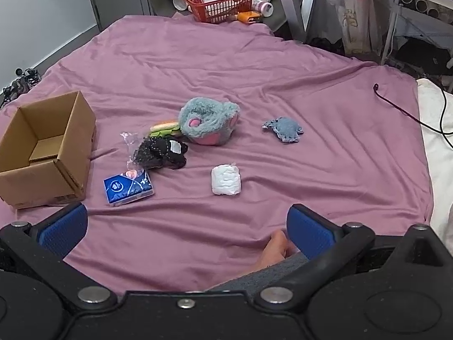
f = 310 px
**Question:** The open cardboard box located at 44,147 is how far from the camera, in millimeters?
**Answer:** 601 mm

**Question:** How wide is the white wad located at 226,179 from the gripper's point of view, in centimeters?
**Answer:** 4 cm

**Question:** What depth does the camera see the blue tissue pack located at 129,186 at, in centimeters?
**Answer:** 47 cm

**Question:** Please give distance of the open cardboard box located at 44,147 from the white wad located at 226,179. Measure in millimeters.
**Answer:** 387 mm

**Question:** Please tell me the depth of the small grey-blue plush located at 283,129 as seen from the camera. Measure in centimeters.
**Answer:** 50 cm

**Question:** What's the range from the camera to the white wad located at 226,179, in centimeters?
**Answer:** 45 cm

